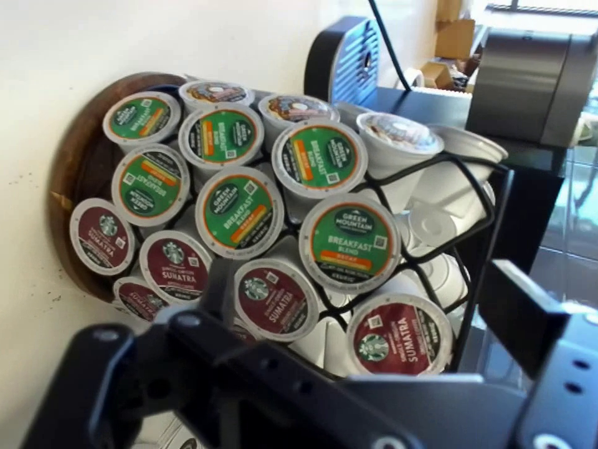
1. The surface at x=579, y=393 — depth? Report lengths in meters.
The camera is 0.086 m from the surface at x=579, y=393.
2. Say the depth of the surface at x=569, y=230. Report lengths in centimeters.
Its depth is about 98.0 cm.
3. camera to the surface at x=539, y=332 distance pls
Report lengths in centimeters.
Its depth is about 13.1 cm.
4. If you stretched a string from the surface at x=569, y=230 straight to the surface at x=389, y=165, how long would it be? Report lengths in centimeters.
That's roughly 89.3 cm.
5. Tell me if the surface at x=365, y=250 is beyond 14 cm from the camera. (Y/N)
Y
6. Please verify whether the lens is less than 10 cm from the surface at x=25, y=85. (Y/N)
N
